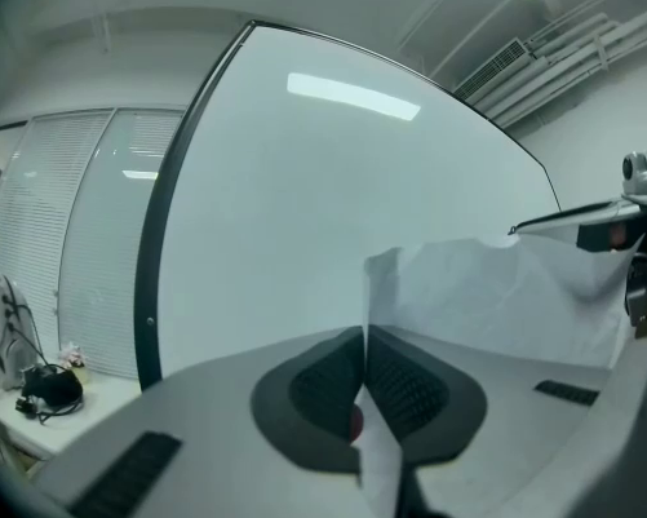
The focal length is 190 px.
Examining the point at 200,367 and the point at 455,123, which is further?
the point at 455,123

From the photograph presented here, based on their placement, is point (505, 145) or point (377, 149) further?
point (505, 145)

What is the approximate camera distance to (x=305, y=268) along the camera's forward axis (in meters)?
0.152

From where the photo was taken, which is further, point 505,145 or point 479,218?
point 505,145

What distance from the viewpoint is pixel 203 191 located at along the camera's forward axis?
0.468 feet

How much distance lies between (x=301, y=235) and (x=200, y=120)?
152 mm

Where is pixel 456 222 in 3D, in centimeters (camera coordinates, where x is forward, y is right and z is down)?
(20.7, 16.8, -4.3)

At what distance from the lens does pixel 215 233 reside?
0.462ft

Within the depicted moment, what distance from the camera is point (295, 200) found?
0.526 feet

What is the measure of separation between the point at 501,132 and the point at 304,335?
72.0cm

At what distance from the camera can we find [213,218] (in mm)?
142

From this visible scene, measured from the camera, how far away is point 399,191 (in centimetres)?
19.0

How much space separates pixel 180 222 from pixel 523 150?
0.921 meters

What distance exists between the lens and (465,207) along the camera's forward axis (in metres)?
0.219

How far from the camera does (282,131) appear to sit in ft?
0.554

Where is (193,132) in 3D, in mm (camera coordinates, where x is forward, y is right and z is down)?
(146, -126, -111)

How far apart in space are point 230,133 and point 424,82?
0.406 meters
